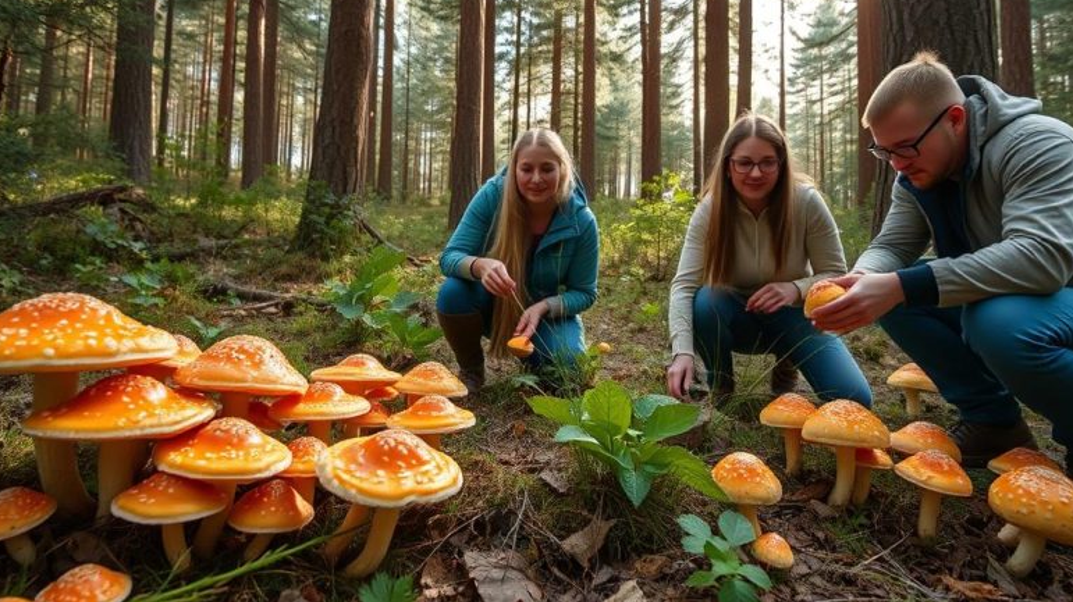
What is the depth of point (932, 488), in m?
1.795
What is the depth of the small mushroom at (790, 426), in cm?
218.2
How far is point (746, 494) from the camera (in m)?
1.766
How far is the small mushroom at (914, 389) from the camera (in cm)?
293.4
